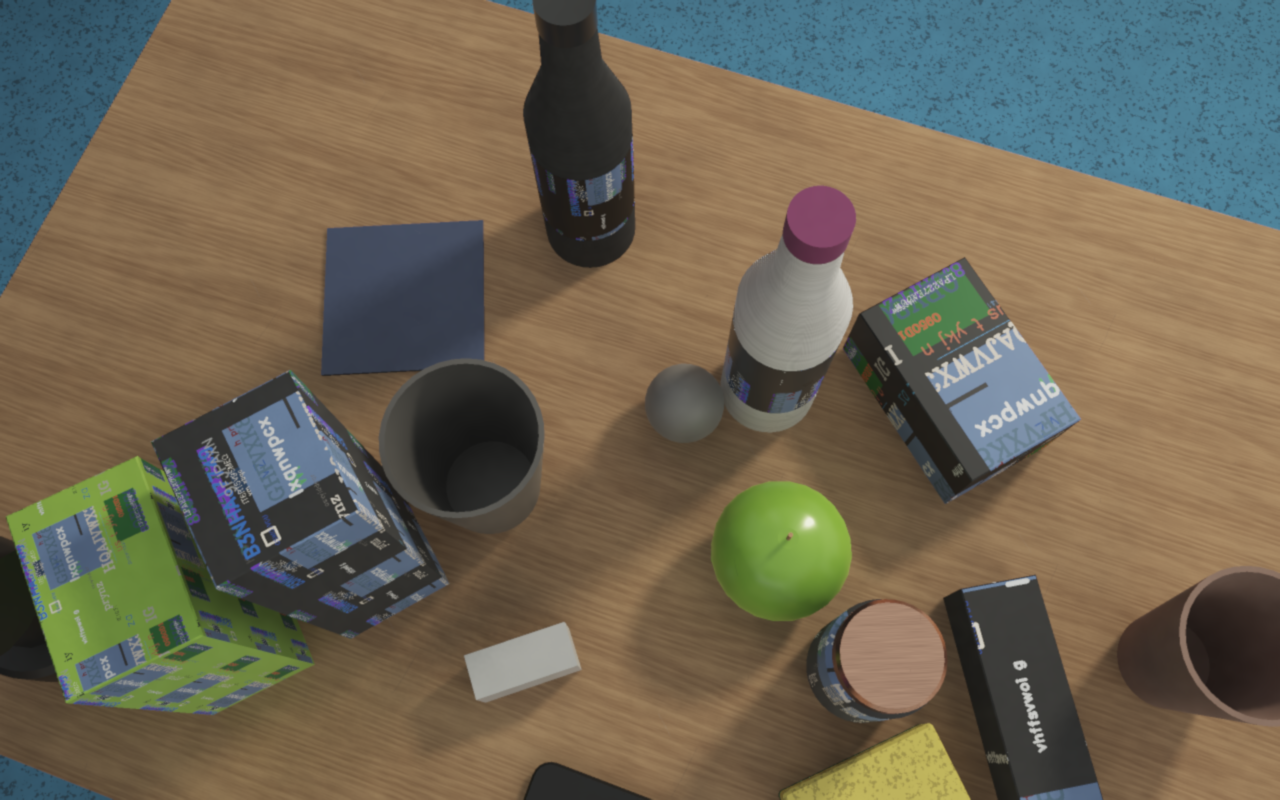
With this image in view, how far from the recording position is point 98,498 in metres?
0.50

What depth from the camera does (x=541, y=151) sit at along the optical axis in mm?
588

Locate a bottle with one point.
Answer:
(790, 315)

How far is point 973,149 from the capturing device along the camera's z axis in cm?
73.7

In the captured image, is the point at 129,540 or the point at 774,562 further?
the point at 774,562

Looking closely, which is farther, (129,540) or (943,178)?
(943,178)

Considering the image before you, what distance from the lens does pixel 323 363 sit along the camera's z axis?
2.267ft

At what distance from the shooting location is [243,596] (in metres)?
0.47

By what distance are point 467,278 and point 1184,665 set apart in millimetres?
472

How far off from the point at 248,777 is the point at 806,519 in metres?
0.35

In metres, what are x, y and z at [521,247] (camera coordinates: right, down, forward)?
(-0.079, -0.102, 0.718)

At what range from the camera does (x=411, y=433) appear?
59.9cm

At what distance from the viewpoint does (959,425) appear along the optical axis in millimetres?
614

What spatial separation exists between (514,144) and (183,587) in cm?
38.6

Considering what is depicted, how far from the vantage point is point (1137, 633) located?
0.60 meters

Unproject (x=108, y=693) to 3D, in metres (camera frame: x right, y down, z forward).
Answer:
(-0.241, 0.133, 0.486)

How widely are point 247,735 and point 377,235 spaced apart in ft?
1.06

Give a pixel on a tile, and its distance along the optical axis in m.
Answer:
(402, 297), 0.705 m

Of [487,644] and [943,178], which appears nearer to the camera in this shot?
[487,644]
